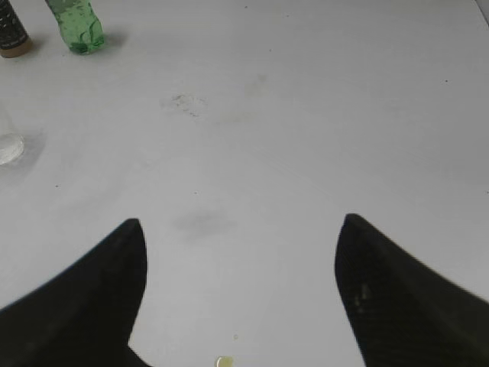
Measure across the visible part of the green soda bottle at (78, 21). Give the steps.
Physical span ≈ 5.5 cm
Edges: (59, 30), (94, 14)
Span in the image = √((94 − 59)² + (30 − 14)²) = 38 px
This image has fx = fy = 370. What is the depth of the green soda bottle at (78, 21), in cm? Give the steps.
Distance = focal length × physical span / span in the image = 370 × 5.5 / 38 = 53.6 cm
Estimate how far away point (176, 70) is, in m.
0.533
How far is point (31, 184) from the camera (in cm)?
42.1
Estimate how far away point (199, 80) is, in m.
0.517
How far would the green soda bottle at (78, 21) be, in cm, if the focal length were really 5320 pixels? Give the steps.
Distance = focal length × physical span / span in the image = 5320 × 5.5 / 38 = 770.0 cm
